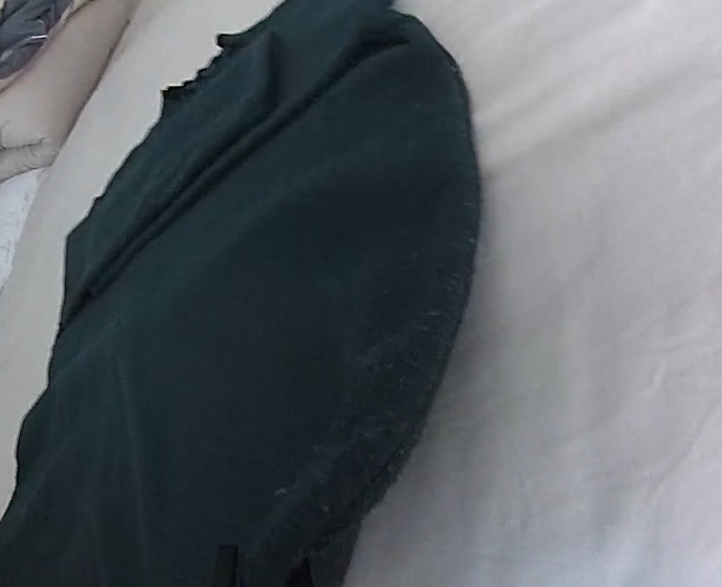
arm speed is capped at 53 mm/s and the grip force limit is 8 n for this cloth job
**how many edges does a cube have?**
twelve edges

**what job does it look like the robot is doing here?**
it looks like it's handling a piece of cloth laid out on a bed, maybe to fold or straighten it.

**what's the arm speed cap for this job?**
the arm speed is capped at 53 mm/s.

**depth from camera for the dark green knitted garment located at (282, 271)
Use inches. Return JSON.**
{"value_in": 9.9}

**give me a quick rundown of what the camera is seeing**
a dark green piece of fabric, likely a garment, is spread over a pale, slightly wrinkled sheet. some of its edges look folded or ragged, and there's more light fabric plus a bit of something greyish in the top left corner.

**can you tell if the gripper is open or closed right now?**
not really, only small dark tips show at the bottom edge, so it's hard to tell.

